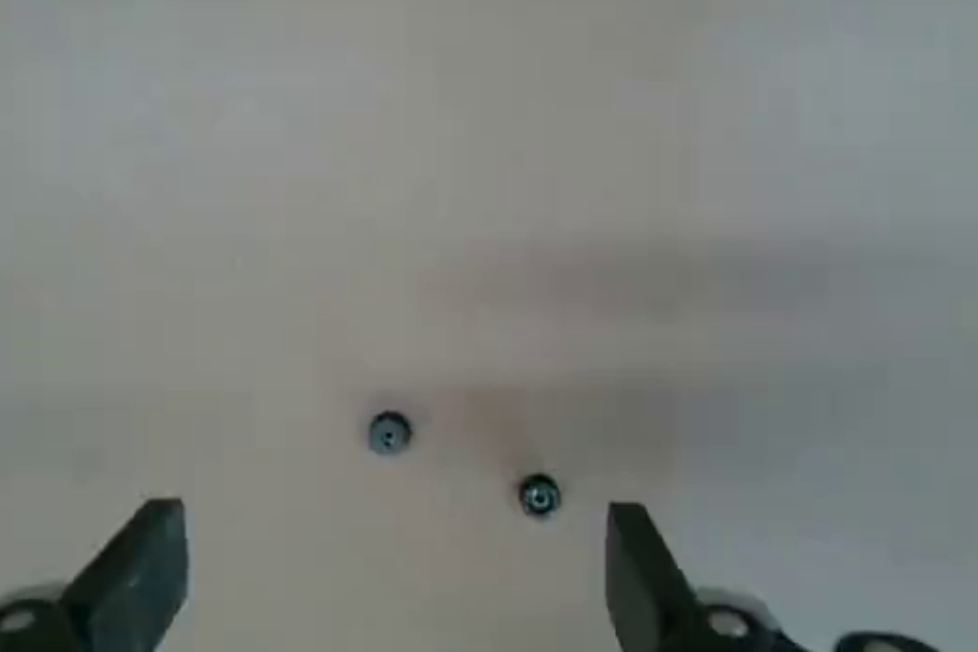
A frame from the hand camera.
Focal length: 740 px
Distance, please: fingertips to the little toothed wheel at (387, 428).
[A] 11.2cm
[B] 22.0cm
B
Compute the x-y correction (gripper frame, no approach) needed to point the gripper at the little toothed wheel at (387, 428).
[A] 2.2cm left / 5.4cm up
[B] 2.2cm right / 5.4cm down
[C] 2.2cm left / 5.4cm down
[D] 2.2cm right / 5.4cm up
C
